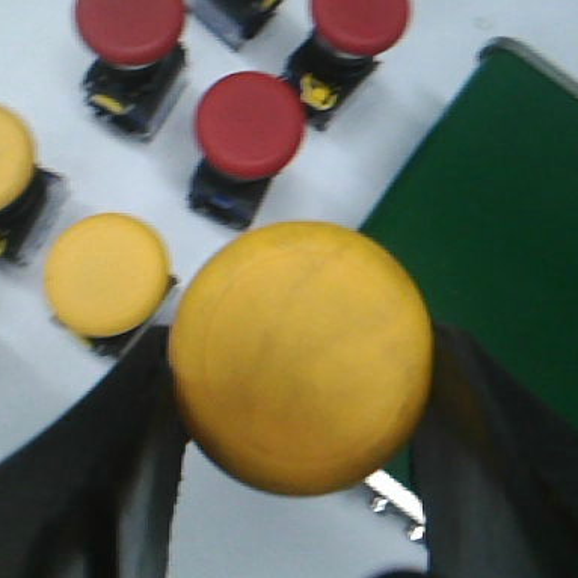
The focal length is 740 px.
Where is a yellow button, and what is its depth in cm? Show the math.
Pixel: (302, 341)
Endpoints: (301, 222), (301, 494)
Apparent size = 494 - 222 = 272 px
Physical size ~ 3.9 cm
Depth = focal length * physical size / apparent size = 740 * 3.9 / 272 = 10.6 cm
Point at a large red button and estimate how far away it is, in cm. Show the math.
Pixel: (251, 118)
Endpoints: (196, 125), (304, 125)
Apparent size = 304 - 196 = 108 px
Physical size ~ 3.6 cm
Depth = focal length * physical size / apparent size = 740 * 3.6 / 108 = 24.7 cm
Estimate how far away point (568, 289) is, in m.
0.258
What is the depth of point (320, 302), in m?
0.109
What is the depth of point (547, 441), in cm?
8.5
